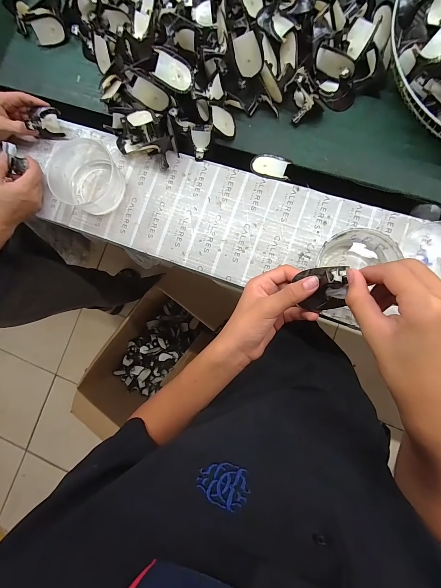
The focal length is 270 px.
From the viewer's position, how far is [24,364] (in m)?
1.651

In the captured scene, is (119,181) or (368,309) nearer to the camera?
(368,309)

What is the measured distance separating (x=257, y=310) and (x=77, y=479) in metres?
0.254

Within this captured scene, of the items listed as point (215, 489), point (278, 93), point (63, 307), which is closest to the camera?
point (215, 489)

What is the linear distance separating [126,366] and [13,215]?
937 millimetres

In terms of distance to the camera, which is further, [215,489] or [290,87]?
[290,87]

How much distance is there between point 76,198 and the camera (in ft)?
1.703

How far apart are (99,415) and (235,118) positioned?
1.182 metres

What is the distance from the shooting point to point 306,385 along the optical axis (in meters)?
0.390

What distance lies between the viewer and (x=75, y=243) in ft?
4.617

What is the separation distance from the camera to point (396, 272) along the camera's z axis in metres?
0.217

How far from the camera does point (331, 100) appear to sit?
19.35 inches

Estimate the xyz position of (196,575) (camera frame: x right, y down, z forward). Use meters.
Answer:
(-0.013, 0.153, 0.148)

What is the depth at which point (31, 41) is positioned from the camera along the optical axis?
60.6 cm

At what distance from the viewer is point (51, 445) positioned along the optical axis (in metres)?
1.513

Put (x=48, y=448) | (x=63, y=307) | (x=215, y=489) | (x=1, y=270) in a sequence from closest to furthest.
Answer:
(x=215, y=489) < (x=1, y=270) < (x=63, y=307) < (x=48, y=448)

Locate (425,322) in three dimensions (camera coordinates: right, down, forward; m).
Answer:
(0.145, 0.020, 0.193)

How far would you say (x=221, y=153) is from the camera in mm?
510

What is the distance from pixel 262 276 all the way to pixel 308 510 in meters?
0.229

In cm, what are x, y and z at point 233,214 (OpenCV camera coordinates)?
(2.3, -14.0, 48.1)

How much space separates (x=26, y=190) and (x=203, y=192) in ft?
1.034

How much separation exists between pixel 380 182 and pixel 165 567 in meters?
0.563

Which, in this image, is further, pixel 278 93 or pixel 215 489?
pixel 278 93
